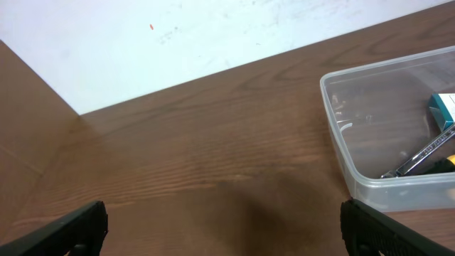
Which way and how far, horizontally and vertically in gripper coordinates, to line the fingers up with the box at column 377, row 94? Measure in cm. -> right by 23.6 and down by 4.1
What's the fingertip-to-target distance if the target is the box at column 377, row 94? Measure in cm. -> 36.9
